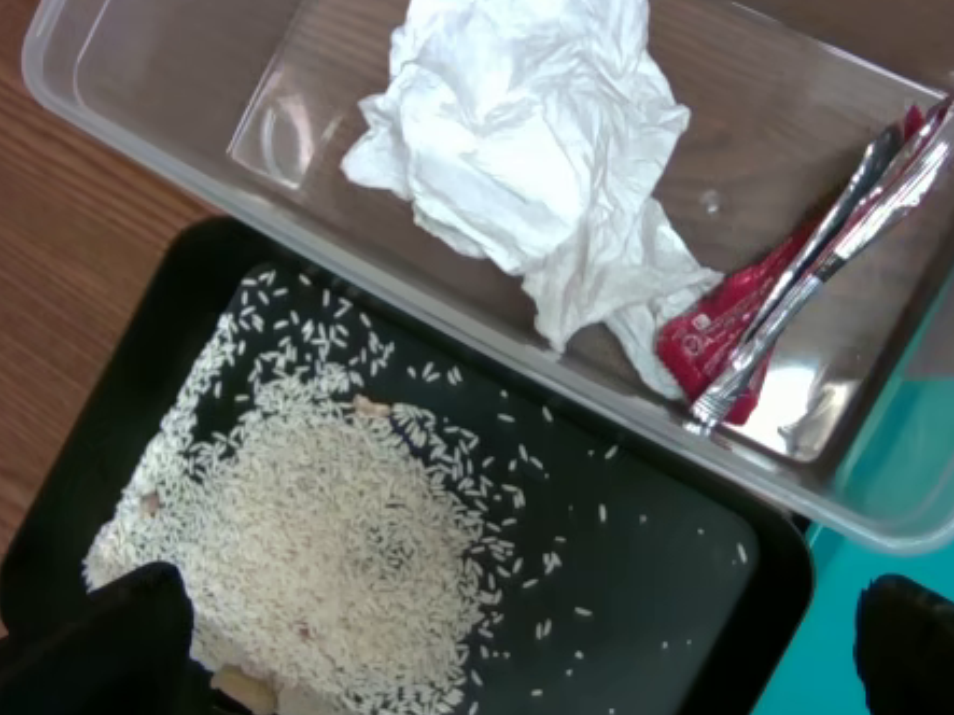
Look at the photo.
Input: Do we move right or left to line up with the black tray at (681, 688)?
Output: Hmm, right.
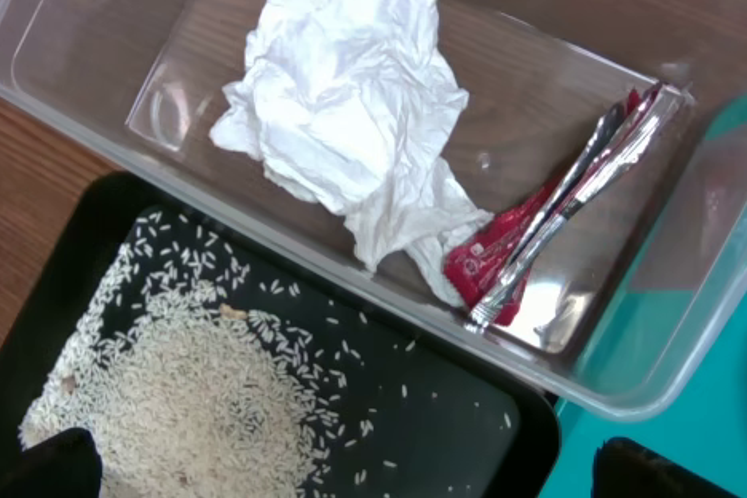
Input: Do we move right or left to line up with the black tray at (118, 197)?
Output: Hmm, left.
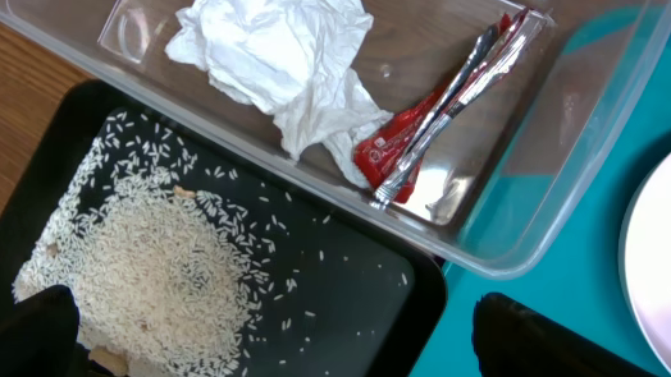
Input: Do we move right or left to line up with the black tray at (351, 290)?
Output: Hmm, right.
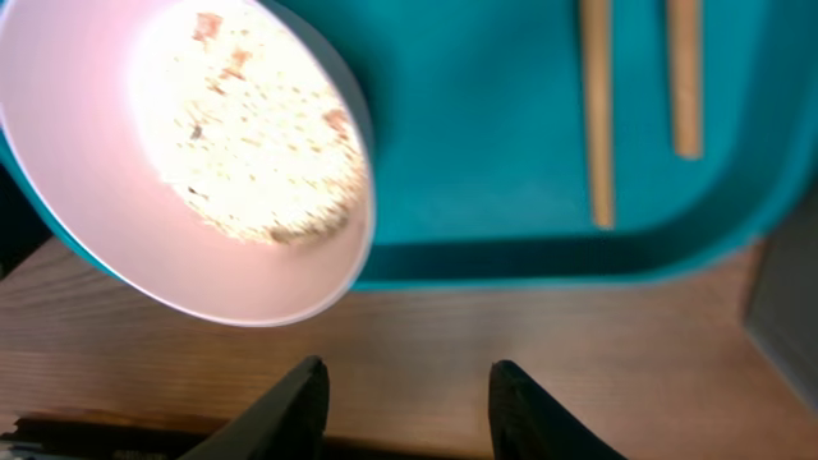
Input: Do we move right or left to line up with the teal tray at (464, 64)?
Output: Hmm, right.
